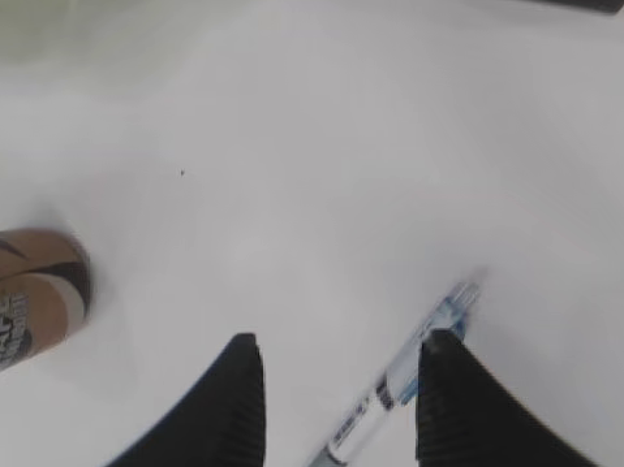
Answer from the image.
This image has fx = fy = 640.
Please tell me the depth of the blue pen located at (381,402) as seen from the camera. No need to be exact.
about 261 millimeters

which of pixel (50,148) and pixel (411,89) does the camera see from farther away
pixel (50,148)

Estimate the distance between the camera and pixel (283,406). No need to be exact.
about 284 millimeters

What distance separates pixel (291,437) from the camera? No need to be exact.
about 285 millimeters

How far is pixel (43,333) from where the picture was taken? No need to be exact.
about 265 millimeters

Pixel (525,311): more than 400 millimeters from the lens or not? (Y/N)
N

